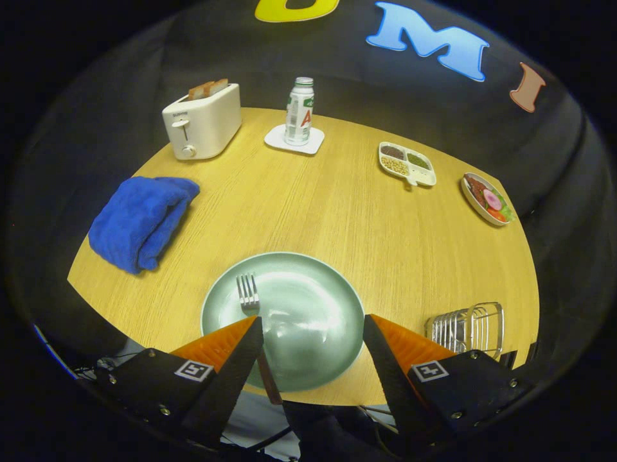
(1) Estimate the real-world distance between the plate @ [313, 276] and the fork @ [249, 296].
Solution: 0.089m
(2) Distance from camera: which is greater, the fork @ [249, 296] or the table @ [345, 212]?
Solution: the table
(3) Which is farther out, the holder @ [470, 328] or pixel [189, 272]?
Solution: pixel [189, 272]
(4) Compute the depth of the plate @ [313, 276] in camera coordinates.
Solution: 0.267m
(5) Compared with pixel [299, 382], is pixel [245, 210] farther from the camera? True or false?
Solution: true
